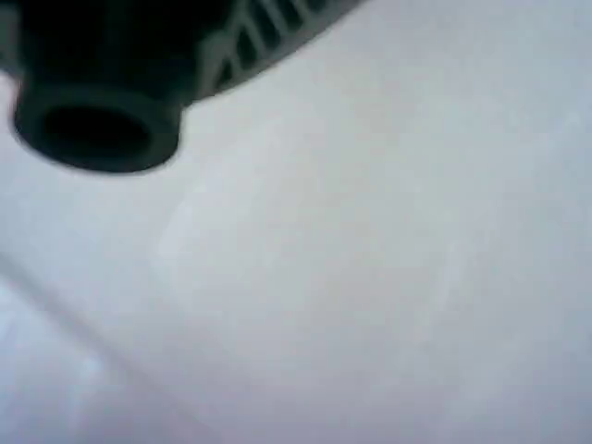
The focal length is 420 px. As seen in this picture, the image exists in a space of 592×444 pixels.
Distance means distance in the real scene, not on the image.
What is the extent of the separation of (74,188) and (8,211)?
0.036 metres

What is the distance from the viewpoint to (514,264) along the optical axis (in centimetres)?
20.9

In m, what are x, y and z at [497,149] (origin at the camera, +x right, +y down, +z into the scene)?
(0.087, -0.033, 0.192)

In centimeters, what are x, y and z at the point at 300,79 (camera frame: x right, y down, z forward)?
(-0.3, -6.3, 18.4)

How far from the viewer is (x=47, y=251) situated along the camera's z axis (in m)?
0.210

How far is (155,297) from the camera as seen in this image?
21.7cm

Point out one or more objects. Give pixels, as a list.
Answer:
- black sleeve (95,109)

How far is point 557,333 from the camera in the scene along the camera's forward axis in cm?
22.0

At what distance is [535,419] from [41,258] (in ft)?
0.919

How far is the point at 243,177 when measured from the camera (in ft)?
0.648

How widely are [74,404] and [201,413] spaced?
72mm

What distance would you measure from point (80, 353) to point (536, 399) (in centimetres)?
25.2

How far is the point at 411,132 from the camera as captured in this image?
190 mm

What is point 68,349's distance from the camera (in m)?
0.226

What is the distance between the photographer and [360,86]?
184 mm
